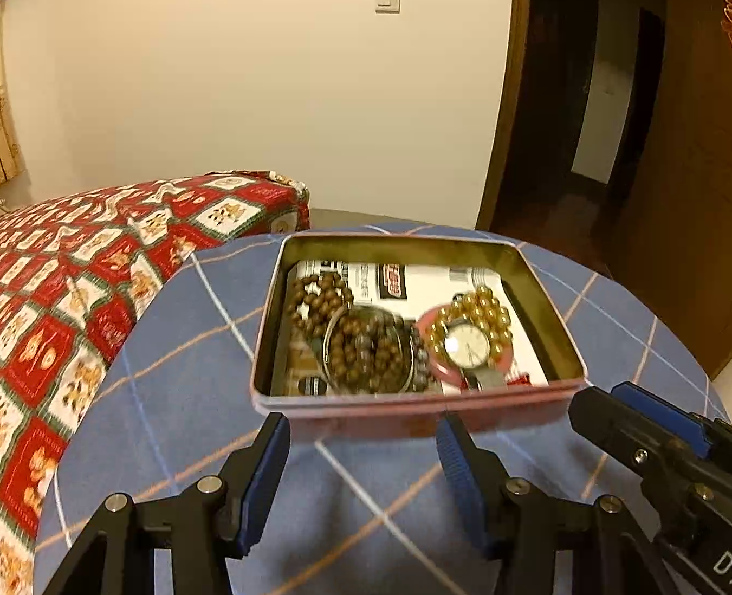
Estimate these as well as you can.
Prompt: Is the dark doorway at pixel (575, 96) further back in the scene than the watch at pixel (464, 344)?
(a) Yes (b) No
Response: a

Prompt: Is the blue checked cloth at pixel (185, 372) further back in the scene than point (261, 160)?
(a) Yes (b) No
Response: b

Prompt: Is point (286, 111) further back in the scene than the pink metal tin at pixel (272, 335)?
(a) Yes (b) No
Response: a

